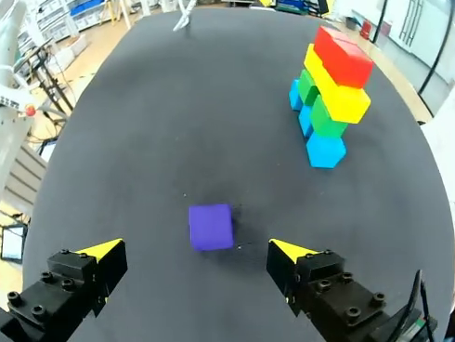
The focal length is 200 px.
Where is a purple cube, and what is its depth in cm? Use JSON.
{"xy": [211, 221], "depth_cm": 13.2}
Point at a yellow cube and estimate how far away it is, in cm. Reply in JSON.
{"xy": [347, 103], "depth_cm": 11.7}
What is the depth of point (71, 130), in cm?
23.7
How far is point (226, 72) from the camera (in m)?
0.26
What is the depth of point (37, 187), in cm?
41.2
